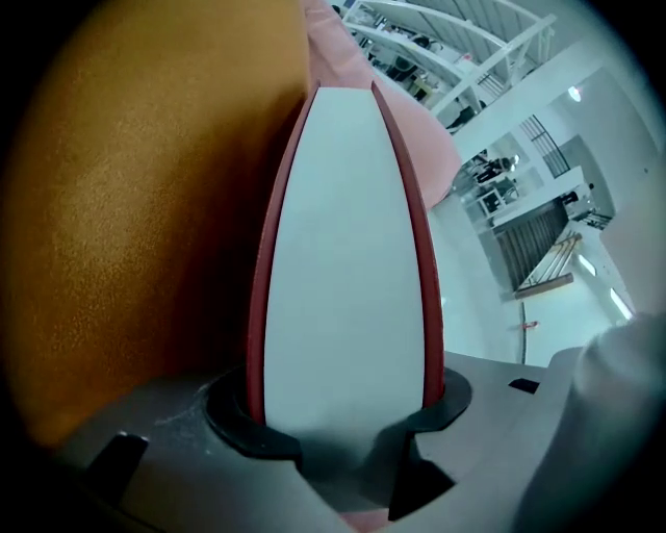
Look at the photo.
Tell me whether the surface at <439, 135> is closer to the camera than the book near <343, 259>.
No.
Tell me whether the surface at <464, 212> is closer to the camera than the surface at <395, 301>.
No.
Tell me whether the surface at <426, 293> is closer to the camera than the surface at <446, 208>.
Yes.
